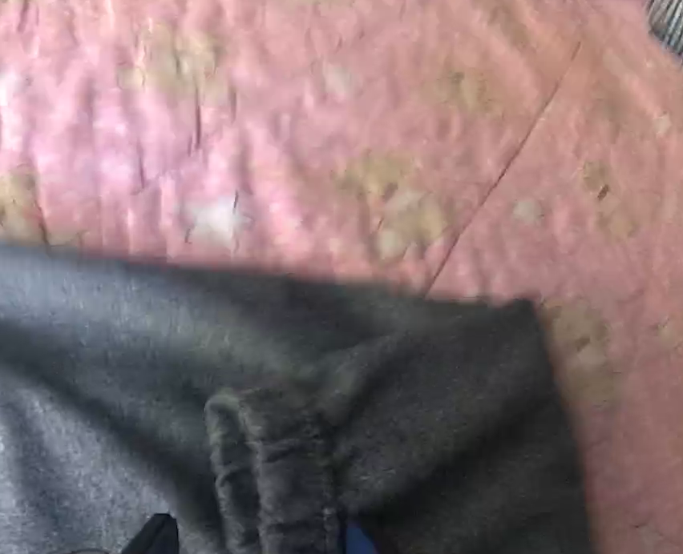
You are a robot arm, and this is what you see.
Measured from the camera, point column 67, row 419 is seventeen centimetres away.
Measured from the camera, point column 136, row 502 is sixteen centimetres away.
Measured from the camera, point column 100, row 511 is sixteen centimetres away.
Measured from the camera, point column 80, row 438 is seventeen centimetres away.
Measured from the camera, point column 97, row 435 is seventeen centimetres away.
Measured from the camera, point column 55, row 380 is eighteen centimetres away.
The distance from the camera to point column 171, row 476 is seventeen centimetres.
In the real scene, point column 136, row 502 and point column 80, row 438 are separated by three centimetres, point to point.
